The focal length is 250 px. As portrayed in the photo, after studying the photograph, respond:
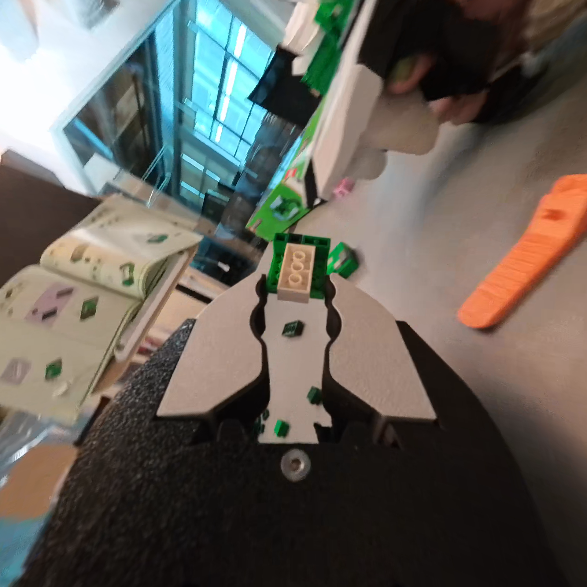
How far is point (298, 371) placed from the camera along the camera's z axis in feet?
0.758

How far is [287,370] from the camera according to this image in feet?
0.822

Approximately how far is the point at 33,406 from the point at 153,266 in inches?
9.53

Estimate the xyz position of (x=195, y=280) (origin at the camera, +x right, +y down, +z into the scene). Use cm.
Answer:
(-149.8, -20.3, 375.4)

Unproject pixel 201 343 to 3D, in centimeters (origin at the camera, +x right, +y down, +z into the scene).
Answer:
(-3.1, 1.7, 8.3)

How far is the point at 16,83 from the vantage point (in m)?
2.009

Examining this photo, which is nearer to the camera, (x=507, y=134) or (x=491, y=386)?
(x=491, y=386)

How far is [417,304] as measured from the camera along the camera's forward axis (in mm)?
151

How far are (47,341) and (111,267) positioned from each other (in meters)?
0.130

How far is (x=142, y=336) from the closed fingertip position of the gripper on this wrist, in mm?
364

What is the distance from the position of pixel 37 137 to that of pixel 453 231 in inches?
136.48

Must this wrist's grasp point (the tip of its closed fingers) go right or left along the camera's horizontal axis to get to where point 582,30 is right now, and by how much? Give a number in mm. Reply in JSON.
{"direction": "right", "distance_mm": 165}

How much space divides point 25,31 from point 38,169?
124.5 centimetres

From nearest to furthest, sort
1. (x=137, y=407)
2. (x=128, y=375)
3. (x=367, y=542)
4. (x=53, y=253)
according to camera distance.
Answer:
(x=367, y=542), (x=137, y=407), (x=53, y=253), (x=128, y=375)

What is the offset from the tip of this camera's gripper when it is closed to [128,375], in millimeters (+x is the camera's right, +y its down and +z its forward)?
(-1651, 826, 2316)

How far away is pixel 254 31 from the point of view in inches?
135.11

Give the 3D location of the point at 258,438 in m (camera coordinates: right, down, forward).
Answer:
(-0.033, 0.138, 0.235)

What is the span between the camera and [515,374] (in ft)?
0.313

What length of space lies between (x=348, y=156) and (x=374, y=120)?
21mm

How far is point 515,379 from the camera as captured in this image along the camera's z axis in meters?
0.095

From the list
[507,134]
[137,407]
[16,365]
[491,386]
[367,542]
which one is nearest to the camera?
[367,542]

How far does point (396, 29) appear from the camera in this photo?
0.339 feet

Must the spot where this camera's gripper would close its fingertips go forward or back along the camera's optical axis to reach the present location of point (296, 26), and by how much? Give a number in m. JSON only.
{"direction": "forward", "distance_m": 0.337}

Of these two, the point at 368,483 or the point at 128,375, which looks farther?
the point at 128,375

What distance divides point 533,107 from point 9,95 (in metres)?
3.390

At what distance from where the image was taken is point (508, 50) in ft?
0.445
